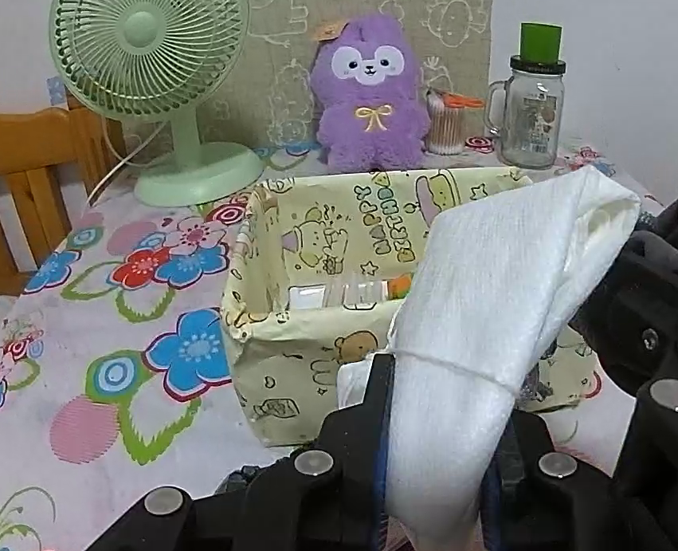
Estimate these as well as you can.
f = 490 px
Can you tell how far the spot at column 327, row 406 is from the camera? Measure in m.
0.246 m
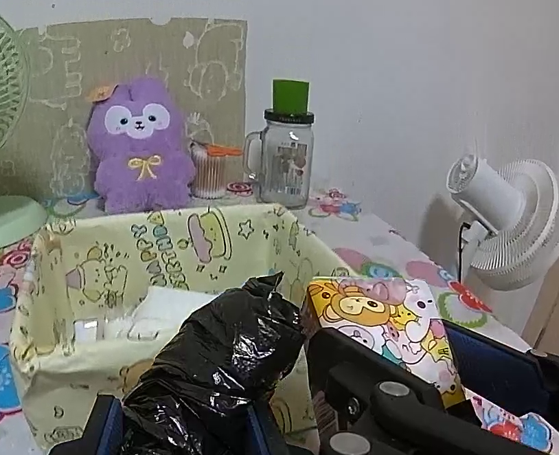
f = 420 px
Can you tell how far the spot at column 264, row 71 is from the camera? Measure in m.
0.688 m
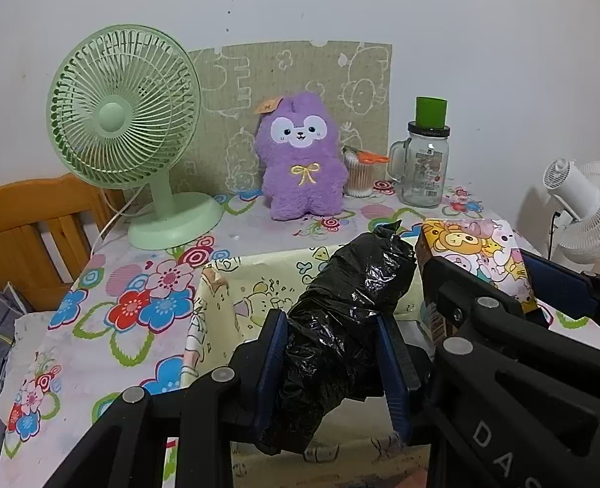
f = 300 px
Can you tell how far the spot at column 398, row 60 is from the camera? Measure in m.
0.482 m
